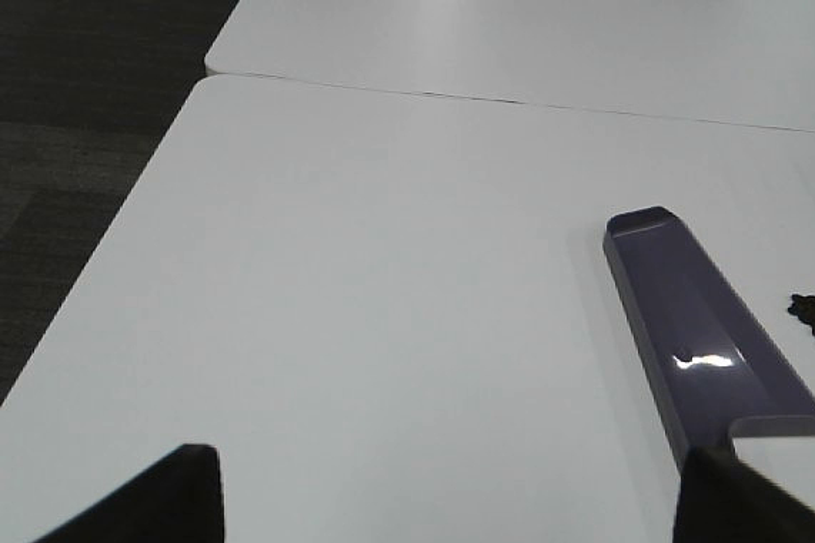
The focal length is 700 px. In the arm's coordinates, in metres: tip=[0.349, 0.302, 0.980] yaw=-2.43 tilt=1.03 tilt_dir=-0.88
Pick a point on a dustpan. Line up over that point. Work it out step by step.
Dustpan: at (708, 335)
Where the gripper would land: below the image
Offset right in the image ≈ 0.192 m
Offset up in the image ≈ 0.237 m
Image right, in the arm's axes = (cos(yaw), sin(yaw)) = (cos(-2.43), sin(-2.43)) = (-0.757, -0.653)
Image up, in the arm's axes = (-sin(yaw), cos(yaw)) = (0.653, -0.757)
Move = offset right · image right + offset up · image up = 0.192 · (-0.757, -0.653) + 0.237 · (0.653, -0.757) = (0.009, -0.305) m
New position = tip + move = (0.349, 0.302) + (0.009, -0.305) = (0.358, -0.003) m
Distance to move = √(0.009² + (-0.305)²) = 0.305 m
Lined up before the move (within 0.02 m)? 0.305 ≥ 0.02, so no
